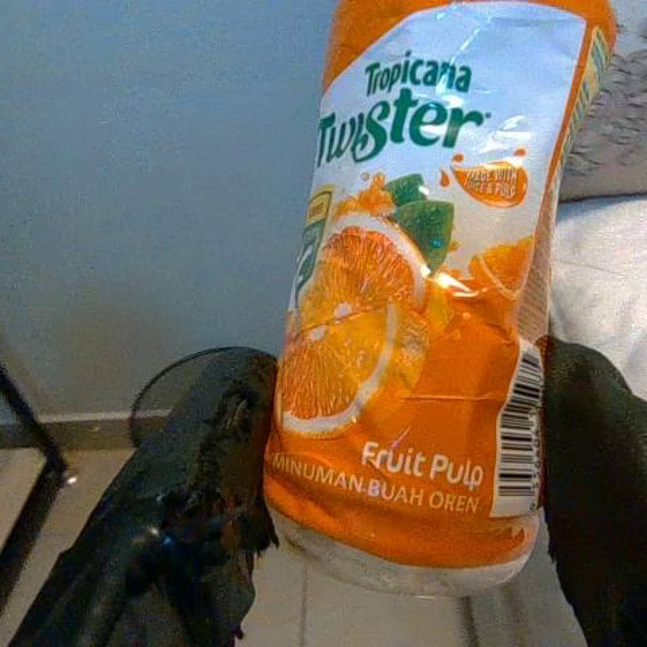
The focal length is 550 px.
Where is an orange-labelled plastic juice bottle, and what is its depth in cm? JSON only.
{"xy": [405, 457], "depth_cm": 7.2}
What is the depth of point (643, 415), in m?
0.071
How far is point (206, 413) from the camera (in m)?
0.075
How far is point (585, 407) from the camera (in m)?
0.076
